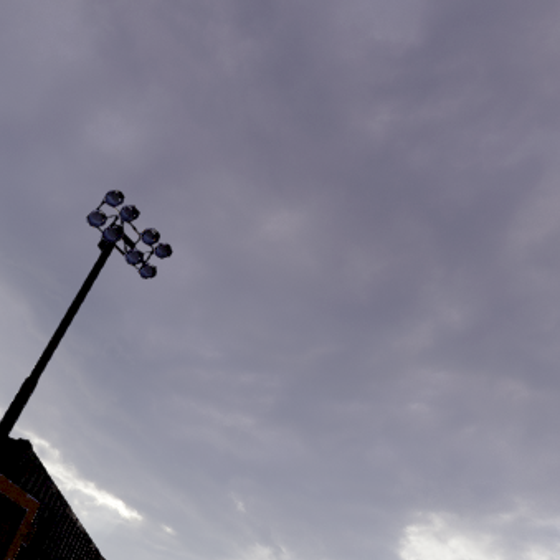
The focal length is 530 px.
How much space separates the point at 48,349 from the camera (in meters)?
13.1

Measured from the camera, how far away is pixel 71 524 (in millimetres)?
8253

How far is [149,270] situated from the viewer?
1610 cm

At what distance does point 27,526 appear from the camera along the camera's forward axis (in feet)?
13.6
